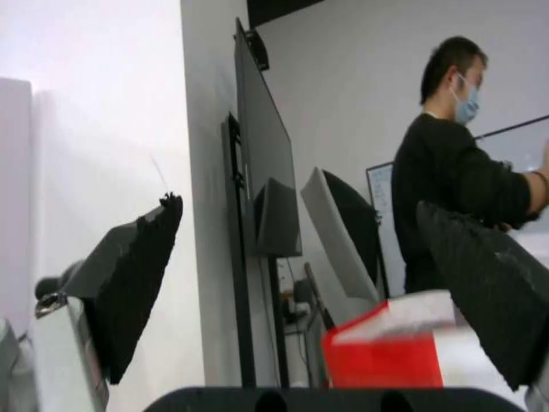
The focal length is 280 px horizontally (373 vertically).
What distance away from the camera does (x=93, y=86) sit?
3.446ft

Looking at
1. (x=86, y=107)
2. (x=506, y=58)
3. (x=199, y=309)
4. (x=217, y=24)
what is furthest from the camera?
(x=506, y=58)

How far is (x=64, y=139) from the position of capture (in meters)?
1.056

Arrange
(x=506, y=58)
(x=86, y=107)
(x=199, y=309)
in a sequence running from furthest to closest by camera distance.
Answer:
(x=506, y=58), (x=86, y=107), (x=199, y=309)

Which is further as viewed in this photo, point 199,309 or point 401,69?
point 401,69

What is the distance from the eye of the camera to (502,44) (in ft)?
8.434

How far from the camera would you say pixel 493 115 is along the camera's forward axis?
8.299 feet

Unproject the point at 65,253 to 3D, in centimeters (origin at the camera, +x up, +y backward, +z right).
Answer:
(-12.8, -99.1, -75.4)

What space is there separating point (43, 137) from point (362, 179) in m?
2.473

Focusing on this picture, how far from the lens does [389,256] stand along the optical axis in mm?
2560

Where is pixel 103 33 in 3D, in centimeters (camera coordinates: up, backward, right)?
(50.4, -107.2, -66.7)

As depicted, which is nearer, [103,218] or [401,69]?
[103,218]

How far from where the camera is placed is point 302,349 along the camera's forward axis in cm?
174.3

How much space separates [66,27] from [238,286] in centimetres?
106.3

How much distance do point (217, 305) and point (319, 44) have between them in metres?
2.780

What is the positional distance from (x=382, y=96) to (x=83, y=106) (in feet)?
8.575

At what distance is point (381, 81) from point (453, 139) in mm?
2135

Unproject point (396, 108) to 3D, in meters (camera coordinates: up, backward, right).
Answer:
(0.736, -2.784, 1.218)

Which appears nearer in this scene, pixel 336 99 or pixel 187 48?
pixel 187 48

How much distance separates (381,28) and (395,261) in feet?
6.032

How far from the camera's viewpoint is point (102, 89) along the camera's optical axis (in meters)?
1.039

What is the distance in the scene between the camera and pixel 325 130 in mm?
2960

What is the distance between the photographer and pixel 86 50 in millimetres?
1082
